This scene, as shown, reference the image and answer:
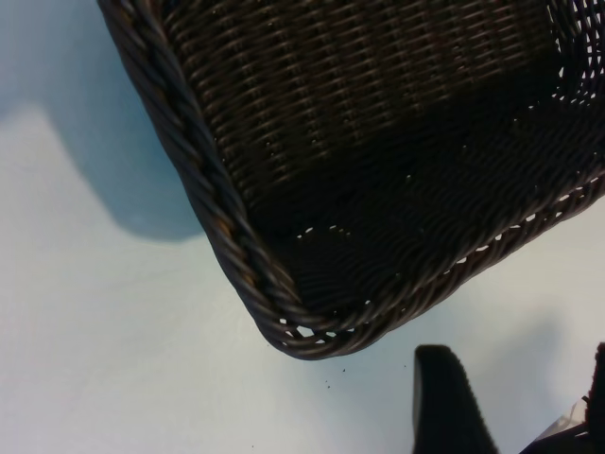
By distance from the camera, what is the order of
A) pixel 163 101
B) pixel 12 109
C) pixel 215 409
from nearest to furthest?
1. pixel 163 101
2. pixel 12 109
3. pixel 215 409

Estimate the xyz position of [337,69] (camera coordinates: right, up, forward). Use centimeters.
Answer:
(1.2, 6.2, 21.0)

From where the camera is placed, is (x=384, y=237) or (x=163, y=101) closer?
(x=163, y=101)

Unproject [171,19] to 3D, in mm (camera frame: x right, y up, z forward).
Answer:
(-49, 70, 176)

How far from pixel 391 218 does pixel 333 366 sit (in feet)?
0.287

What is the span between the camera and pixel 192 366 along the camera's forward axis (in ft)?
0.684

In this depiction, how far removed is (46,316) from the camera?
178 millimetres

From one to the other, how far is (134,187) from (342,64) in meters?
0.100

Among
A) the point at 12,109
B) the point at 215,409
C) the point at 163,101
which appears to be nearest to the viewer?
the point at 163,101

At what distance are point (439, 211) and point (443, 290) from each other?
37mm

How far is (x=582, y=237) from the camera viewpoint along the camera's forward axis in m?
0.318

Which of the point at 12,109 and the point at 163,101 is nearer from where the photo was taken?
the point at 163,101

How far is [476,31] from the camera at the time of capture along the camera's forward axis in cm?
24.0

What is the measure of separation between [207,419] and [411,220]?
12.4cm

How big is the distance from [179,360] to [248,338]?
31 millimetres

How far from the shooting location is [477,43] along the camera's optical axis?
0.241 meters

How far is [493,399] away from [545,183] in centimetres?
17.6

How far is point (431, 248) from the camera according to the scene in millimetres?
173

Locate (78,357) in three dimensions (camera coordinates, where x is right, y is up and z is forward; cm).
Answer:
(-8.7, -5.4, 18.6)

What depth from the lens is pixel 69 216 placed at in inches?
6.91

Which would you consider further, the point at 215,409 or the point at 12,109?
the point at 215,409

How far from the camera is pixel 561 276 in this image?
0.315 m

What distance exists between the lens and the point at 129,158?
181 mm
